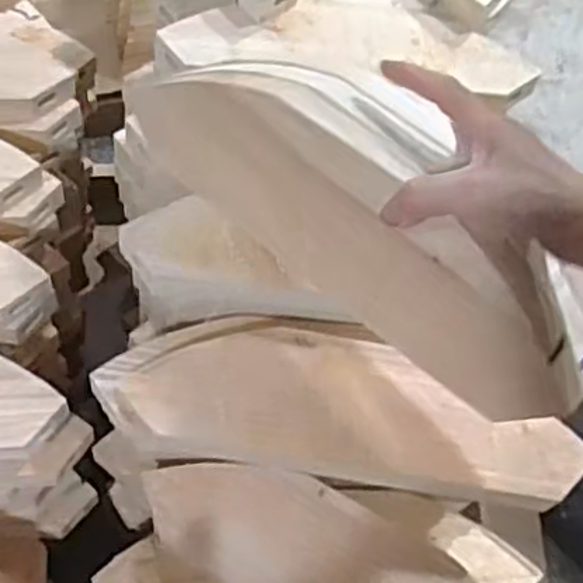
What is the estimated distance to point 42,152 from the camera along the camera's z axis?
2.453 ft

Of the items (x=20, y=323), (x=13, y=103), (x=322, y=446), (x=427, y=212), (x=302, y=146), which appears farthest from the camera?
(x=13, y=103)

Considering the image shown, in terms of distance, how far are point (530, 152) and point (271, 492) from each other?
0.330 metres

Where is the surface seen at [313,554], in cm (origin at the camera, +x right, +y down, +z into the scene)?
(1.6, 19.5, 63.6)

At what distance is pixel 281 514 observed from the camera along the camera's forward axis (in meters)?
0.636

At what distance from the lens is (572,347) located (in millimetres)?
466

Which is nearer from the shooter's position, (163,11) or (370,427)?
(370,427)

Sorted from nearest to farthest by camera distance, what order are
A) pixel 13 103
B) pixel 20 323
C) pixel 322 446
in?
pixel 322 446 < pixel 20 323 < pixel 13 103

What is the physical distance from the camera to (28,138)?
73.2 centimetres

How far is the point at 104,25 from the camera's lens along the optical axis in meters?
1.460

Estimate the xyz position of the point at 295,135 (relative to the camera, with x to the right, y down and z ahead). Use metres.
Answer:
(0.002, -0.092, 0.485)

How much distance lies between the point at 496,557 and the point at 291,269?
1.055 ft

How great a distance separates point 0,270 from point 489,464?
381mm

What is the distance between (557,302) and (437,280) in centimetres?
6.7

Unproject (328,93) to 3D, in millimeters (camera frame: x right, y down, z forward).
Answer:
(22, -121, 503)

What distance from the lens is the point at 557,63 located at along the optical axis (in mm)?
1708

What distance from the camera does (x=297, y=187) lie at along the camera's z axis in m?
0.511

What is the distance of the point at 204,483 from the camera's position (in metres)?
0.622

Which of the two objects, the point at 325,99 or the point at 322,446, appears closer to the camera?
the point at 325,99

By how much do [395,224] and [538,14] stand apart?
1485 mm

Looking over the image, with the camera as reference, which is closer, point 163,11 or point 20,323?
point 20,323

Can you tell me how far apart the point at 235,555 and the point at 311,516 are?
6.4 centimetres

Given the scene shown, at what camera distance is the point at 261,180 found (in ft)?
1.743
